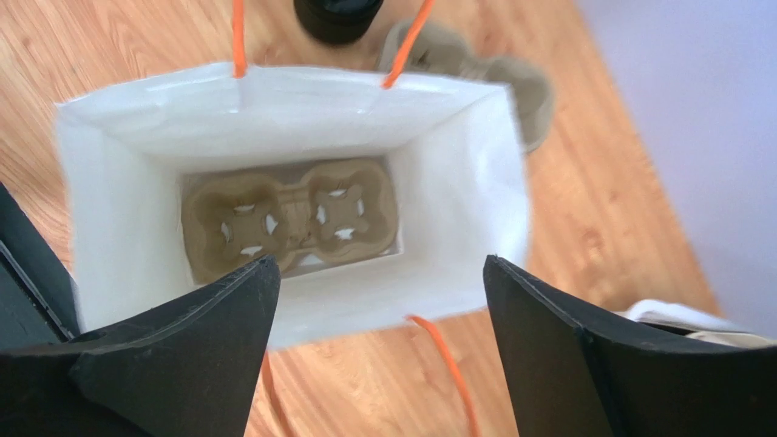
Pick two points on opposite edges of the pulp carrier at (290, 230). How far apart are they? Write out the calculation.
Actual span ~ 10.3 cm
Opposite edges: (285, 182), (295, 275)
Span in the image = sqrt((295 - 285)**2 + (275 - 182)**2) = 94 px
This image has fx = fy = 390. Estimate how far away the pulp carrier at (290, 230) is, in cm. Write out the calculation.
Distance from the camera = focal length * actual span / span in the image = 390 * 10.3 / 94 = 42.7 cm
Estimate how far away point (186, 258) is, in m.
0.375
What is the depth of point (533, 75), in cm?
45.6
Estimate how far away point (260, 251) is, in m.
0.426
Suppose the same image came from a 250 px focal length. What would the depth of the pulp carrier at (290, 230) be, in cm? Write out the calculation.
Distance from the camera = focal length * actual span / span in the image = 250 * 10.3 / 94 = 27.4 cm
